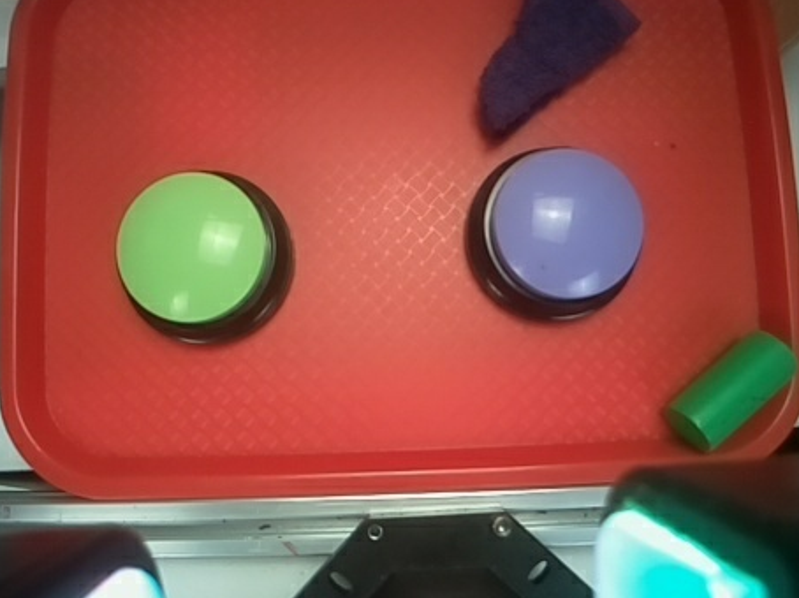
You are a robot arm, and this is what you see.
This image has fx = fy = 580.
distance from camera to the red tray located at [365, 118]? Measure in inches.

11.9 in

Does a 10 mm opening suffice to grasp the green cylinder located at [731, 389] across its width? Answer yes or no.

no

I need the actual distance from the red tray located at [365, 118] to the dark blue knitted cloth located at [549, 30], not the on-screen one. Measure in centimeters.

10.4 cm

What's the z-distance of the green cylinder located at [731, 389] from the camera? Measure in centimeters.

26.9 cm

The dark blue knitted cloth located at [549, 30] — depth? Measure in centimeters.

28.8 cm

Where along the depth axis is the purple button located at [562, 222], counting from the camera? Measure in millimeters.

264 mm

